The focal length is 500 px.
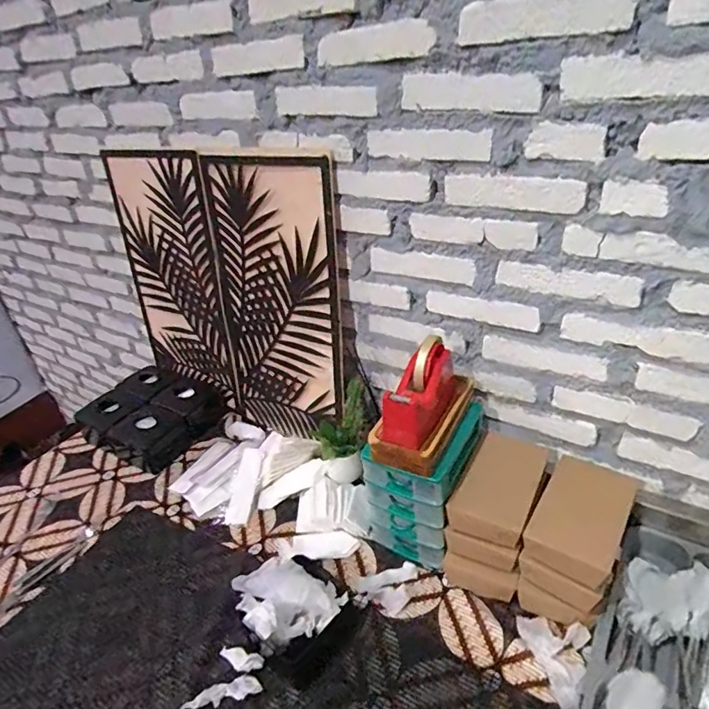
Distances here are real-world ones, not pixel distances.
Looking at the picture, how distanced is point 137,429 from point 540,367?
2.936 ft

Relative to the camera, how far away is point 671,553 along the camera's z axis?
830mm

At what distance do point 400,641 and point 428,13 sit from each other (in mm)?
856

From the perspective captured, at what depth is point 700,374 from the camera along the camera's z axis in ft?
2.186

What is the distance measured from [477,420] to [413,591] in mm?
287

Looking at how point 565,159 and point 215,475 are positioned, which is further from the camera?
point 215,475

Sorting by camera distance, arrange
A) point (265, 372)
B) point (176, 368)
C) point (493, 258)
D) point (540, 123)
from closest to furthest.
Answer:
1. point (540, 123)
2. point (493, 258)
3. point (265, 372)
4. point (176, 368)

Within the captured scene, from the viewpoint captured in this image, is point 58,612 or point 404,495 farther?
point 58,612

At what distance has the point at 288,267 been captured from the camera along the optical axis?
0.940m

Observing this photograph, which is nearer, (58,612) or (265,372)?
(58,612)

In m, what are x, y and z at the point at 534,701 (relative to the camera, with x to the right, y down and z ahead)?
(0.231, 0.444, 0.637)

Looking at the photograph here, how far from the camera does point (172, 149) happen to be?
3.253 ft

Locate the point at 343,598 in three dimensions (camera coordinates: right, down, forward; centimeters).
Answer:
(-1.6, 35.6, 72.6)

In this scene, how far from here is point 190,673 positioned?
2.349 feet

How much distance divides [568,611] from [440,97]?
0.725 meters

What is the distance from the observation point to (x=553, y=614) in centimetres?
70.3

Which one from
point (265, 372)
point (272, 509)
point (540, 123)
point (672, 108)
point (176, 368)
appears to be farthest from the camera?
point (176, 368)

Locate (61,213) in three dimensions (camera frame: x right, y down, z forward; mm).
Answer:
(-818, -393, 1390)

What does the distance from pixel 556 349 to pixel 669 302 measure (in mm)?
163

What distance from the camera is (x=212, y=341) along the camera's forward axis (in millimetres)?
1174

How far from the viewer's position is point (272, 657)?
0.697 meters

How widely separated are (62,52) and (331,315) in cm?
80.1

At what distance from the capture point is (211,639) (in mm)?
752
